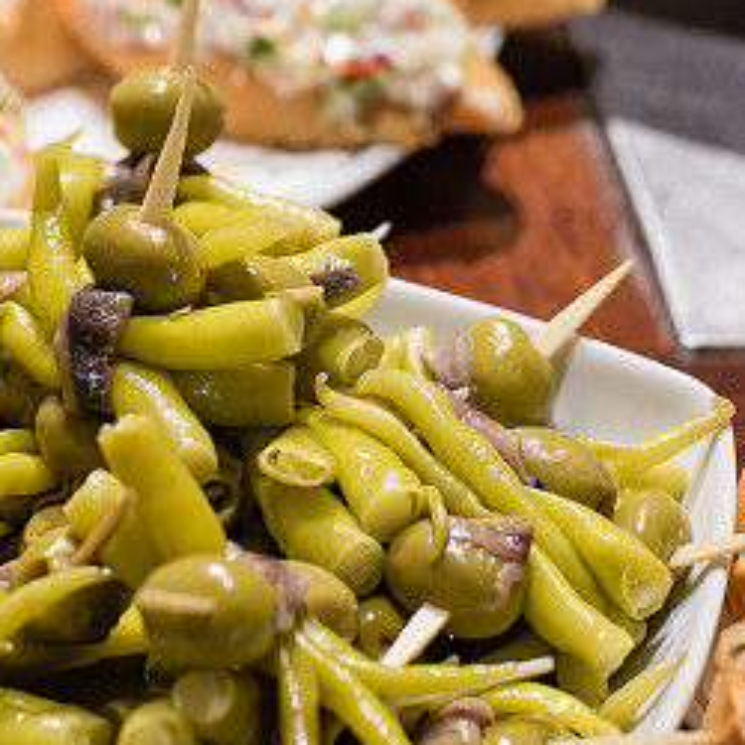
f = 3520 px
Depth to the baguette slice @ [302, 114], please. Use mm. 734mm
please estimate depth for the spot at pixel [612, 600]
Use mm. 596mm
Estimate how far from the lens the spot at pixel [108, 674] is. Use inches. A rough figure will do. 24in
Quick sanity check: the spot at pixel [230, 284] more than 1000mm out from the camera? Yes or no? No
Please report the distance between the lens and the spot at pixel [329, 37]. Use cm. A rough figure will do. 73cm
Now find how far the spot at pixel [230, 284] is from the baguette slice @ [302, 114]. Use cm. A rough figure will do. 13cm
